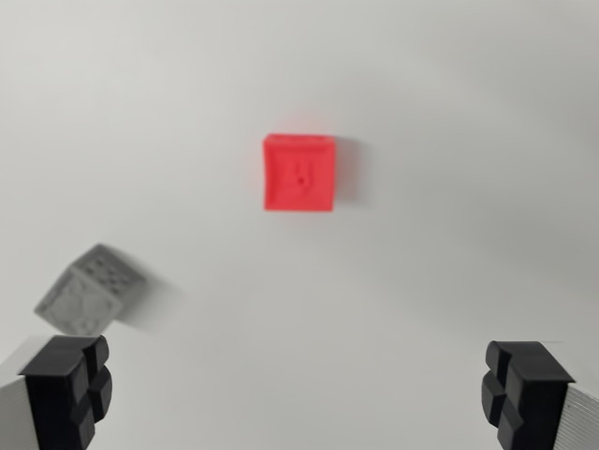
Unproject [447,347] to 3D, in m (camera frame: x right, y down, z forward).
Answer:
(0.133, 0.113, 0.446)

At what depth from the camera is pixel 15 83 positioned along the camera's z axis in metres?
0.39

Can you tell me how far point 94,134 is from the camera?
397 mm

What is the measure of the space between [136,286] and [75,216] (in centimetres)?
8.1

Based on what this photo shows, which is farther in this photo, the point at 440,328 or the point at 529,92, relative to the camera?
the point at 440,328

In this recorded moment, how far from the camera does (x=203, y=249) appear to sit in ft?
1.39

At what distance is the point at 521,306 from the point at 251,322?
24.8 cm

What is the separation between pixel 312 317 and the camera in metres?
0.44

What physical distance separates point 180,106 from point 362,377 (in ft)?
0.97

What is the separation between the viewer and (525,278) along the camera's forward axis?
42.6cm

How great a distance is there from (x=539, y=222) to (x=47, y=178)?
1.393 feet

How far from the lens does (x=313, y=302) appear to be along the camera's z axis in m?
0.44

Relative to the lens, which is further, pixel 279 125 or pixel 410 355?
pixel 410 355

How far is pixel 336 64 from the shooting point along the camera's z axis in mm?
379

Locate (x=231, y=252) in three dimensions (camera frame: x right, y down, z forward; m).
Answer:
(-0.067, 0.023, 0.425)

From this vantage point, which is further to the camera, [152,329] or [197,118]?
[152,329]

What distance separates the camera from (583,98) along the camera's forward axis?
0.38m

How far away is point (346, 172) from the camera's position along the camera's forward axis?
403 millimetres

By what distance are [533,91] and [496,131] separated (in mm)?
41

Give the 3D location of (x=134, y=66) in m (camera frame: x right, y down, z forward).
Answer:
(-0.137, -0.128, 0.381)

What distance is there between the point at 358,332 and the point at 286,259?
9.8 centimetres
